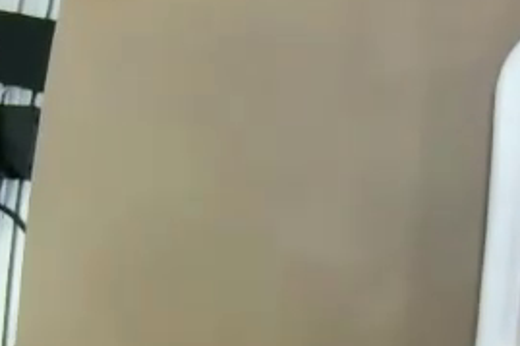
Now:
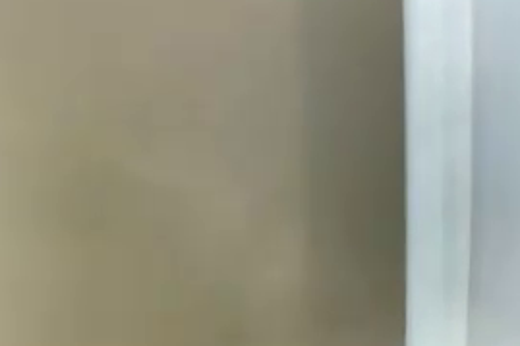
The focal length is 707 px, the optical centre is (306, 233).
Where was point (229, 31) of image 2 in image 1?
[379, 146]
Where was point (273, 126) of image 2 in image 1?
[398, 210]
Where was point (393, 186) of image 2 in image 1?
[471, 258]
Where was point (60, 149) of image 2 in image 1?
[248, 206]
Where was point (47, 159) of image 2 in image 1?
[235, 212]
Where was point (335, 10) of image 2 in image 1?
[447, 142]
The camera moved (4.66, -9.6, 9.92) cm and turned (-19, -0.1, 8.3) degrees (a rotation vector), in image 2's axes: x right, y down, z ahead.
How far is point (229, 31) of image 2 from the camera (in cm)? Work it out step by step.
In image 1: (379, 146)
Lens distortion: too large to triangulate
Depth: about 21.7 cm
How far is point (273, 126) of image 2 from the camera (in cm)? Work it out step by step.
In image 1: (398, 210)
Lens distortion: small
Corrected for the turn = (398, 210) rotated by (19, 0.1, -8.3) degrees = (383, -50)
Shift in y = -50 - 126 = -176 px
Pixels from centre = -50 - 233 = -283 px
Depth = (focal length * move down - pixels from centre * move ahead) / shift = (707 * (-9.6) - (-283) * 9.92) / (-176) = (-6787.2 - (-2807.36)) / (-176) = -3979.84 / (-176) = 22.6 cm
